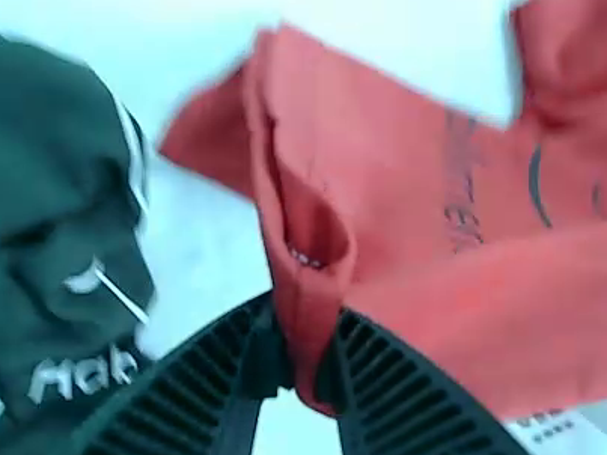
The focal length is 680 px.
How far does the camera sit from the spot at pixel (173, 12)?
32.0 centimeters

How much distance separates the camera from the spot at pixel (53, 124)?
27.2 centimeters

In the actual world, the spot at pixel (112, 339) is how far from the spot at pixel (225, 205)?
7.5 centimeters

Which of the spot at pixel (59, 21) and the spot at pixel (210, 381) is at the front, depth-wise?
the spot at pixel (210, 381)

